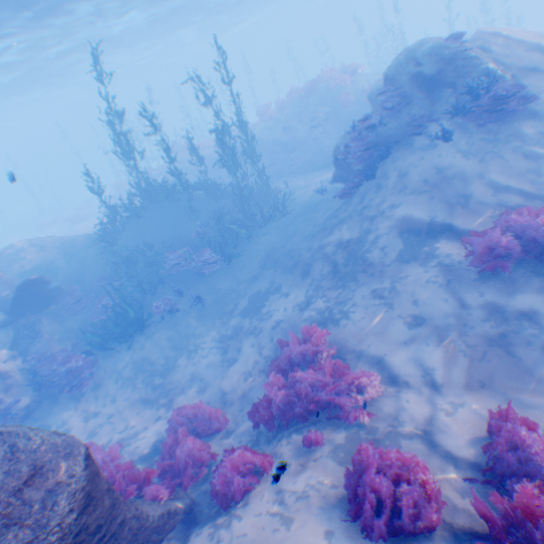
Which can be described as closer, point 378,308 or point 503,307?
point 503,307

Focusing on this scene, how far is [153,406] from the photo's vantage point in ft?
41.3

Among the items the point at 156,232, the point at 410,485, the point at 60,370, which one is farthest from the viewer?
the point at 156,232

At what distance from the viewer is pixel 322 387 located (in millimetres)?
7964

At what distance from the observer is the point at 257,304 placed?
13465mm

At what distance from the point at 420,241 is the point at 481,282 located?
6.75 feet

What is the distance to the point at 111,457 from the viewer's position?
1004 cm

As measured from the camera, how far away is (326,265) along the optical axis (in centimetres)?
1225

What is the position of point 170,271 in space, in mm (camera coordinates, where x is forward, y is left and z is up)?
(16993, 4000, 51)

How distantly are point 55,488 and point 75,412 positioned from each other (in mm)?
9015

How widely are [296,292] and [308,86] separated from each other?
18255 millimetres

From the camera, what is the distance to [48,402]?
14065 mm

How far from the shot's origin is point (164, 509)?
22.6 ft

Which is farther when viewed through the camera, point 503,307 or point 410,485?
point 503,307

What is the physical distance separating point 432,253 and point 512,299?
2149mm

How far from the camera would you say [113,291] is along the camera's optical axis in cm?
1599

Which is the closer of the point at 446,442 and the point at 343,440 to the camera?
the point at 446,442

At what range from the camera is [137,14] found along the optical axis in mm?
30772

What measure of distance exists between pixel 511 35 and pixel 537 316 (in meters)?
9.92

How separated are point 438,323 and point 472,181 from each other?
13.9 ft

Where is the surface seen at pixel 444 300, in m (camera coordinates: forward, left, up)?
(8.73, -3.50, -0.57)

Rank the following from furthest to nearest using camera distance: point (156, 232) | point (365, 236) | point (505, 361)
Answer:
point (156, 232) → point (365, 236) → point (505, 361)

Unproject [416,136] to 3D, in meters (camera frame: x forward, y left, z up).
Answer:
(12.46, -4.24, 4.02)
